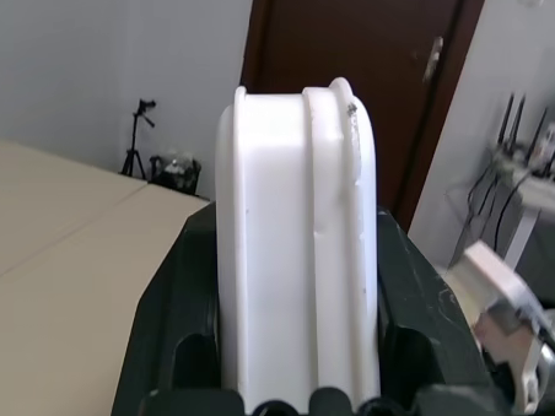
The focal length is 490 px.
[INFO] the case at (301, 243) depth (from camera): 8.5cm
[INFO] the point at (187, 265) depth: 9.2cm
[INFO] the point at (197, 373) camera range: 8.1cm
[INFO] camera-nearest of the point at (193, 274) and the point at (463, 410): the point at (463, 410)
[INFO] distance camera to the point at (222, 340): 8.5cm
